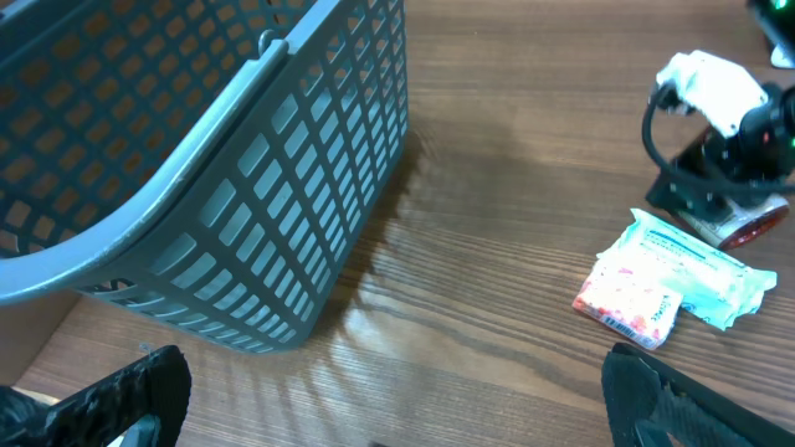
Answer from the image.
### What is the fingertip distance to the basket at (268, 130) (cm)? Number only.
18.5

